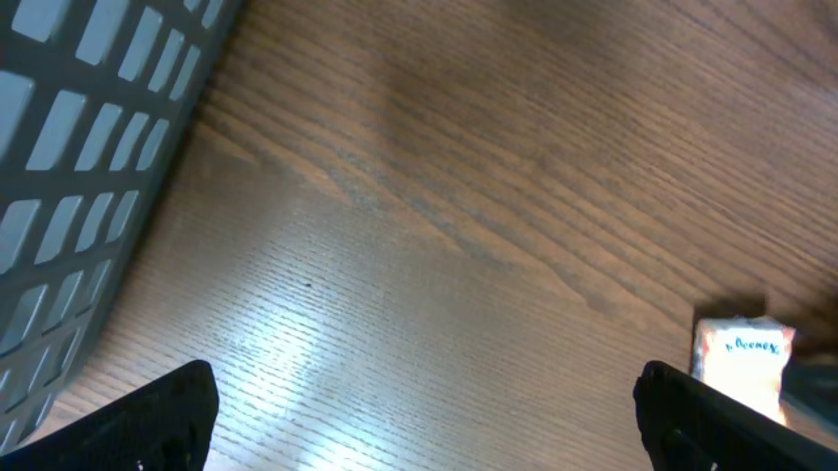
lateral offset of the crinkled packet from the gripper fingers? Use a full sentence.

Seen from the wrist camera, the crinkled packet is offset from the fingertips by 20.1 cm to the right.

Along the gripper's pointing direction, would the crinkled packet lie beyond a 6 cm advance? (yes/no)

Yes

